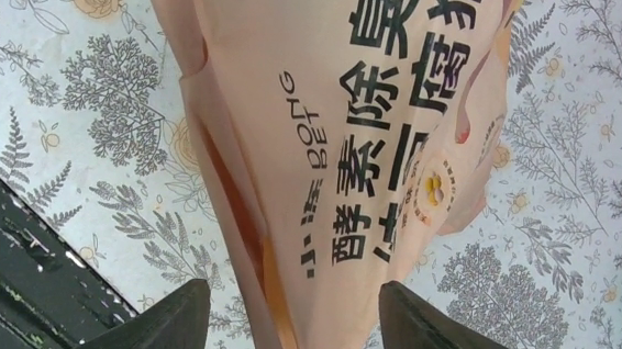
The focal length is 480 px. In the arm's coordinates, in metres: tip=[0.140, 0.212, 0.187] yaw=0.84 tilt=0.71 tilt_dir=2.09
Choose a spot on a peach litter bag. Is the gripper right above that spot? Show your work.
Peach litter bag: at (341, 56)
Going straight down, the gripper lands at: (274, 267)
Offset right in the image ~ 0.021 m
Offset up in the image ~ 0.073 m
Image right, in the arm's axes = (cos(yaw), sin(yaw)) = (cos(0.84), sin(0.84)) = (0.667, 0.745)
Image up, in the arm's axes = (-sin(yaw), cos(yaw)) = (-0.745, 0.667)
Move = offset right * image right + offset up * image up = 0.021 * (0.667, 0.745) + 0.073 * (-0.745, 0.667) = (-0.040, 0.064) m
New position = tip + move = (0.140, 0.212) + (-0.040, 0.064) = (0.100, 0.276) m
Distance to move = sqrt((-0.040)**2 + 0.064**2) = 0.075 m
Lined up (within 0.02 m)? 0.075 >= 0.02, so no
